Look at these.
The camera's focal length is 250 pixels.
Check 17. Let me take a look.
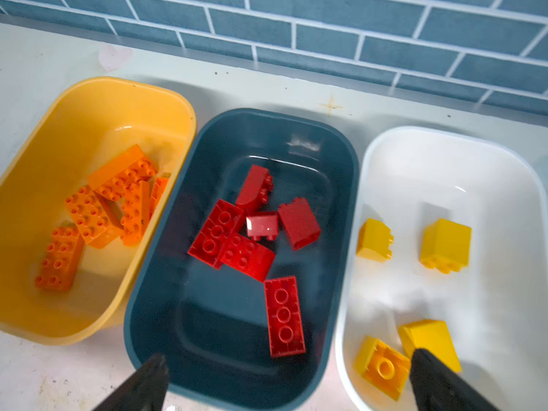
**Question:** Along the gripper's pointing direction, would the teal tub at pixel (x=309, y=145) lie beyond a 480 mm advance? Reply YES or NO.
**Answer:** NO.

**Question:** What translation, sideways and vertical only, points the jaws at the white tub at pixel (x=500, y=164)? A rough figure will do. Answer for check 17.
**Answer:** Right by 217 mm, up by 23 mm.

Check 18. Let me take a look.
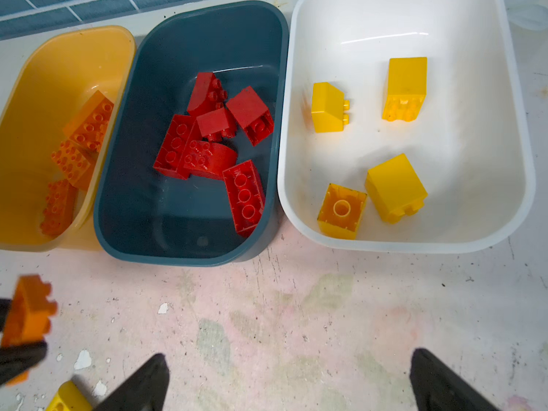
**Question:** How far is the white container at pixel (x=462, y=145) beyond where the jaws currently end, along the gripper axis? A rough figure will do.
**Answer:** 166 mm.

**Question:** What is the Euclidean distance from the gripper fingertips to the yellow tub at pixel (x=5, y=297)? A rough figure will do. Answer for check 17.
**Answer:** 300 mm.

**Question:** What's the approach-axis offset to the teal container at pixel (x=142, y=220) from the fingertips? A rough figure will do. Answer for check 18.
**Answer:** 171 mm.

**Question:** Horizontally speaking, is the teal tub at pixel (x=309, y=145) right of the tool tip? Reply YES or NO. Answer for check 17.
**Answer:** YES.

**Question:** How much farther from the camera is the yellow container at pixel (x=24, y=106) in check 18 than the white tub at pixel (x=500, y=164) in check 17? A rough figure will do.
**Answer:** 51 mm.

